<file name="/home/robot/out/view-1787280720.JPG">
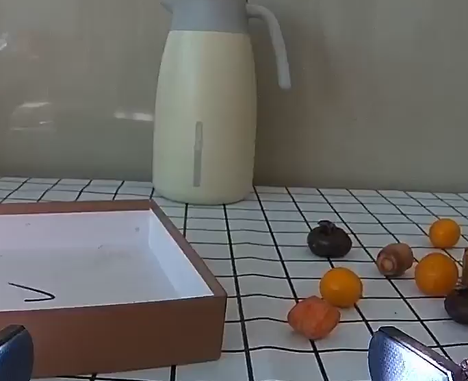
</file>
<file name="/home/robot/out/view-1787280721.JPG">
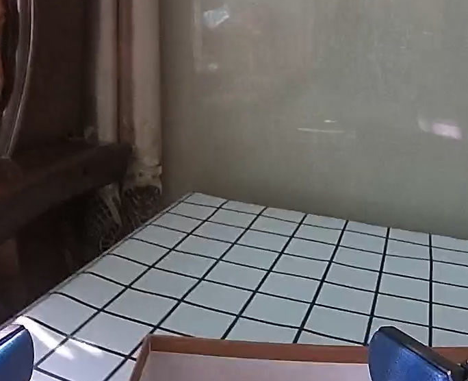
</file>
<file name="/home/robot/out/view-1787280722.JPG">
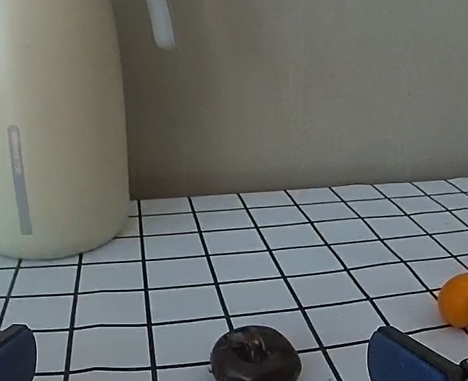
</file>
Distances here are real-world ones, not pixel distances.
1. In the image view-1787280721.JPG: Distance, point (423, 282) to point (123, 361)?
267 millimetres
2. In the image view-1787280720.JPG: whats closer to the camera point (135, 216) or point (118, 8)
point (135, 216)
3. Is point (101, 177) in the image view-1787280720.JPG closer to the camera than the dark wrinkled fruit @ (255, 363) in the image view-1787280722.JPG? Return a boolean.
false
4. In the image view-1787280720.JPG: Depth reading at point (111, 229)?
474 millimetres
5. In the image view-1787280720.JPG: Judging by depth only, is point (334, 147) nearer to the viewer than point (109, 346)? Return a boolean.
false
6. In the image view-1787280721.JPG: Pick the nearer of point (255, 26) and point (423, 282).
point (423, 282)
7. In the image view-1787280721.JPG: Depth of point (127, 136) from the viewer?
619 millimetres
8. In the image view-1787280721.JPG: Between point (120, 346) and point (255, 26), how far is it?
400 millimetres
